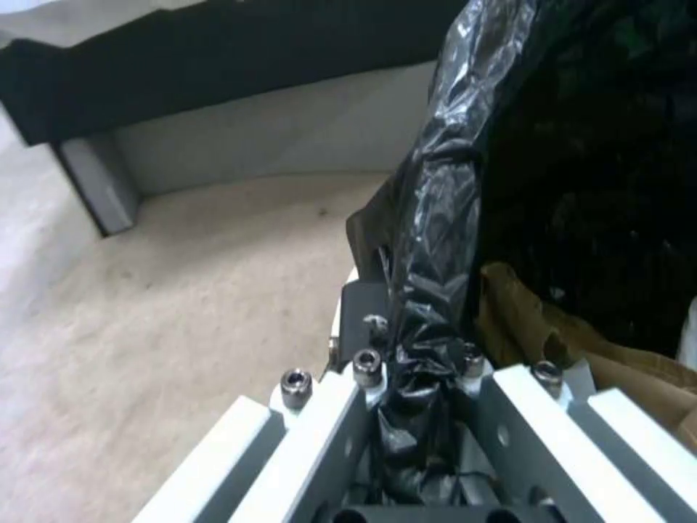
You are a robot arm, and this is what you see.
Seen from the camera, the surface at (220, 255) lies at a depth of 26.8 inches.
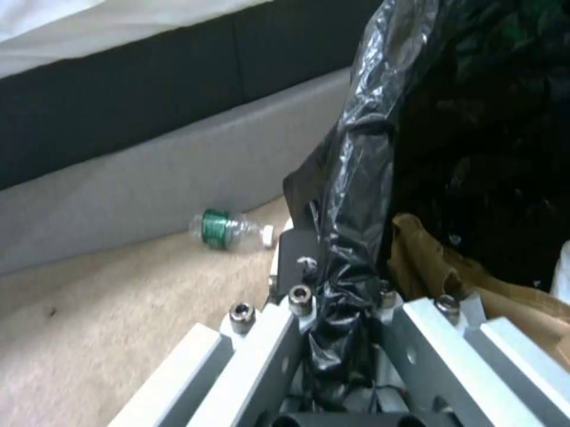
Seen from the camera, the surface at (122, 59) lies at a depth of 18.6 inches.
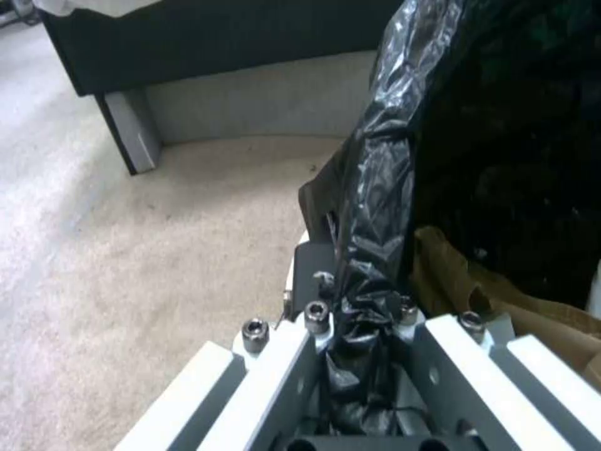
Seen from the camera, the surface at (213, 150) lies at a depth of 33.5 inches.
